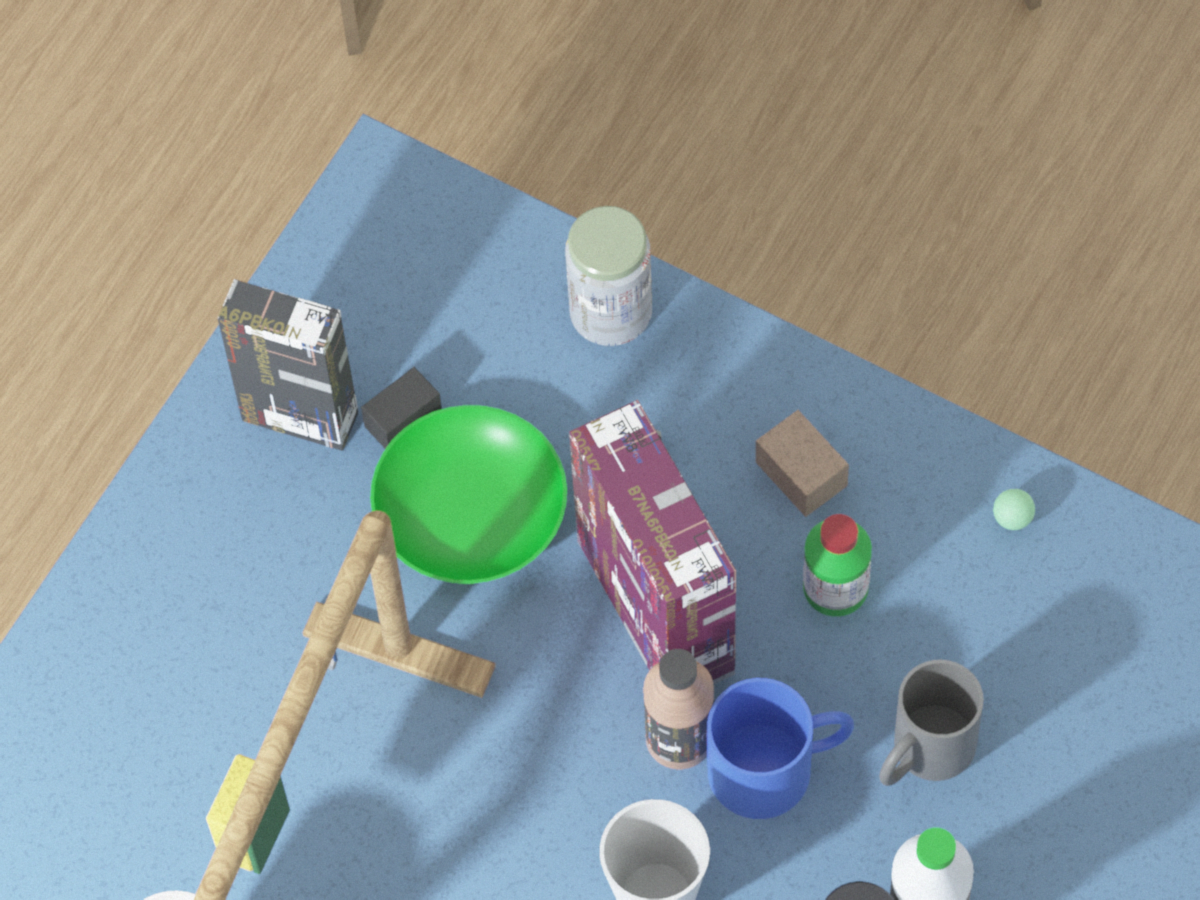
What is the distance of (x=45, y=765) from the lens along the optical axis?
3.364 metres

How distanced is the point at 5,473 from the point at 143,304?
23.1cm

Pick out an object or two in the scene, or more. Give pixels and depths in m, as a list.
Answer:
- jar (609,276): 3.404 m
- box (289,364): 3.357 m

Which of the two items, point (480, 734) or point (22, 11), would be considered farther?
point (22, 11)

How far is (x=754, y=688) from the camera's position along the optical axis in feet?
10.786

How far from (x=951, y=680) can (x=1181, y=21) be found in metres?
1.260

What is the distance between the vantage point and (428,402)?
3.455 metres

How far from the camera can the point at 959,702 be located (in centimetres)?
333.7

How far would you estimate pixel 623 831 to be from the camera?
3.241 metres

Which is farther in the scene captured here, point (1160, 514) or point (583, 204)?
point (583, 204)

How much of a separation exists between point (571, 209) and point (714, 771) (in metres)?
1.104

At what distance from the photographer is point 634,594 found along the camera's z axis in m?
3.294

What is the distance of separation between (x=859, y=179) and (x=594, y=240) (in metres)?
0.905

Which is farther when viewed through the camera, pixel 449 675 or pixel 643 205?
pixel 643 205

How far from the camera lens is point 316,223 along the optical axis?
3577 mm

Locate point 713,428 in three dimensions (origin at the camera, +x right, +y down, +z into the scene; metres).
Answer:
(0.096, -0.018, 3.481)

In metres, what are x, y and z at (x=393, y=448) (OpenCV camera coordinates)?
(-0.174, -0.001, 3.448)

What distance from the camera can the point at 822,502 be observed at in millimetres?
3442
